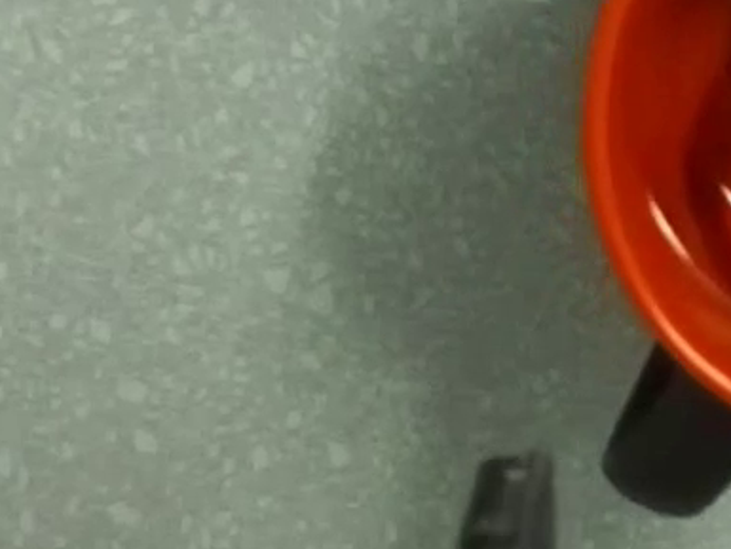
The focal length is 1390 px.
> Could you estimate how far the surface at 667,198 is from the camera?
It's roughly 222 mm from the lens.
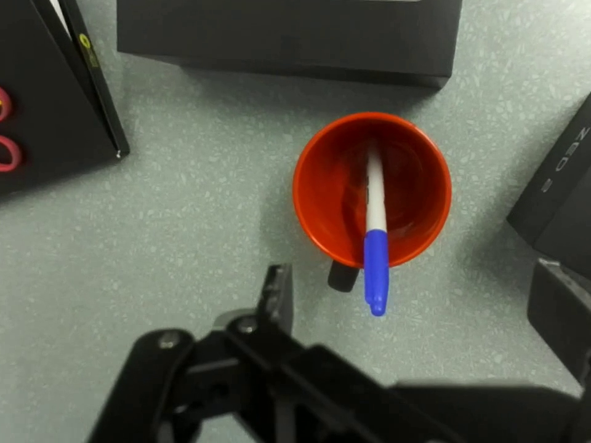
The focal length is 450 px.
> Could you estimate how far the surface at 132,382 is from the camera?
It's roughly 97 mm from the lens.
